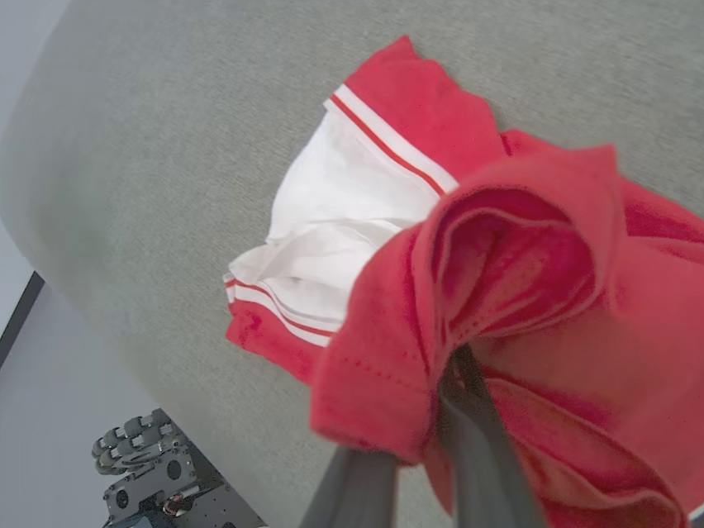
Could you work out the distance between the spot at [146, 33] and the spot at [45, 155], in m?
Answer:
about 0.169 m
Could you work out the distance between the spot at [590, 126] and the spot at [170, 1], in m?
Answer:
about 0.391 m
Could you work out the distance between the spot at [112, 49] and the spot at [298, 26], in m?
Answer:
about 0.237 m
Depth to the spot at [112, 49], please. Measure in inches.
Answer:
about 17.5 in
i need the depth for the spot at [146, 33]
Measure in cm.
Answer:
about 41.6 cm
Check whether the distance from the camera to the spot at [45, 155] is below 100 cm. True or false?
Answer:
true
